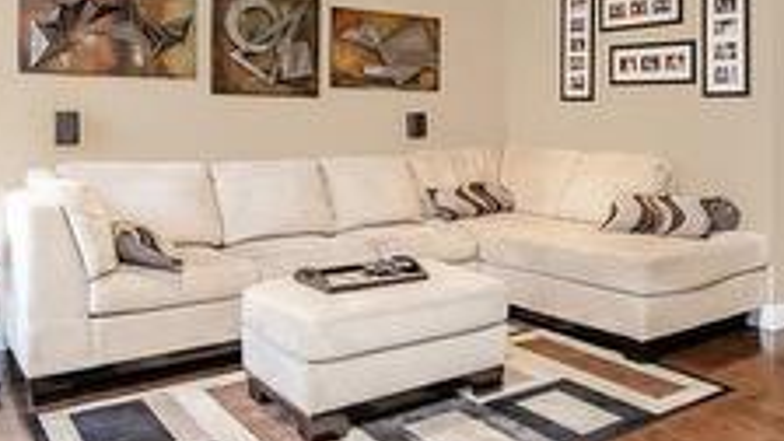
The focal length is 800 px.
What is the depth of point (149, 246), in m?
3.42
